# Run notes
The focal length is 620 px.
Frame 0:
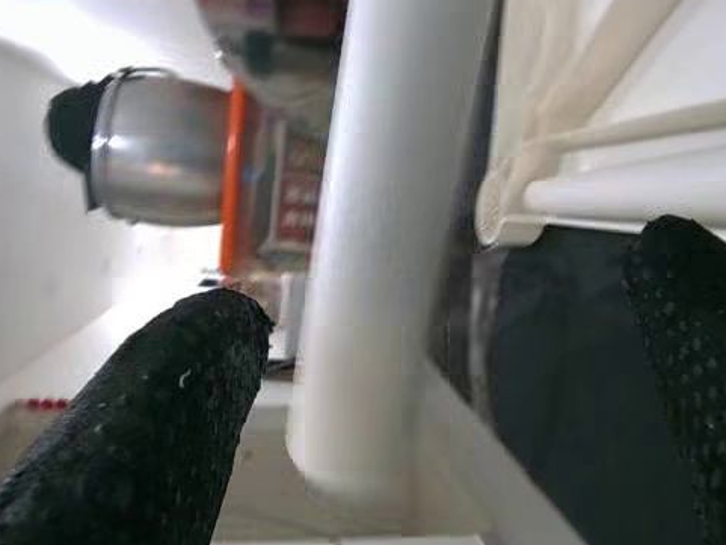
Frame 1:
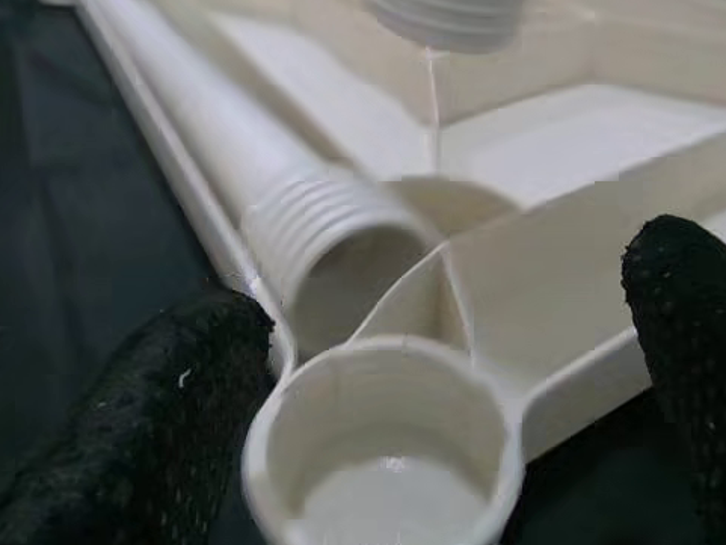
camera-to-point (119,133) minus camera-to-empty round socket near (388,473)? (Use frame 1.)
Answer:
15.1 cm
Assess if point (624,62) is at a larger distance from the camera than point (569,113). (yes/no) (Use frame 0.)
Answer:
no
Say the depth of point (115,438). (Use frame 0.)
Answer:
6.5 cm
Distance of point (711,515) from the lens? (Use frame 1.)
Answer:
6.7 cm
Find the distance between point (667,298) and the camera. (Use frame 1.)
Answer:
8.1 cm
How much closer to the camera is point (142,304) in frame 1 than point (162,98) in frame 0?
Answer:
85.6 cm
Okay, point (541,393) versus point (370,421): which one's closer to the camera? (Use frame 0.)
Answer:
point (370,421)
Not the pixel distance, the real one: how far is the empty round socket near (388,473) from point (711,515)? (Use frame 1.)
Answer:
8.1 cm
